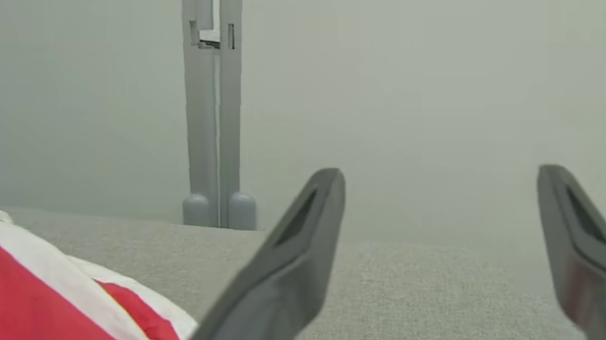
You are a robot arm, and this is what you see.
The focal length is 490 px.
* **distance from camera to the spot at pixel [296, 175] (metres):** 0.778
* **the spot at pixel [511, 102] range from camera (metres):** 0.669
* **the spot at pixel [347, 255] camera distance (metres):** 0.438
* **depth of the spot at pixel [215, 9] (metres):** 0.699
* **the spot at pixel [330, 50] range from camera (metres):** 0.692
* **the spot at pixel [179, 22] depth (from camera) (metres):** 0.707
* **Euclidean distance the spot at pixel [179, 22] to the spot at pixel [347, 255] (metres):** 0.438
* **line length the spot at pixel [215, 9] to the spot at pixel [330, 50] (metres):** 0.163
